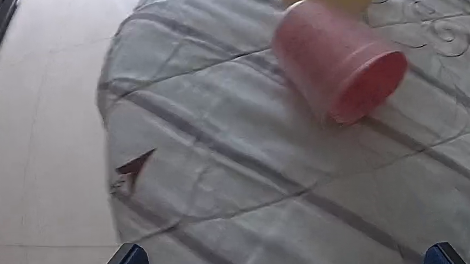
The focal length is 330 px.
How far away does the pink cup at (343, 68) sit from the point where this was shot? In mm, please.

174 millimetres

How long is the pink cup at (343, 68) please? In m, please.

0.081 metres

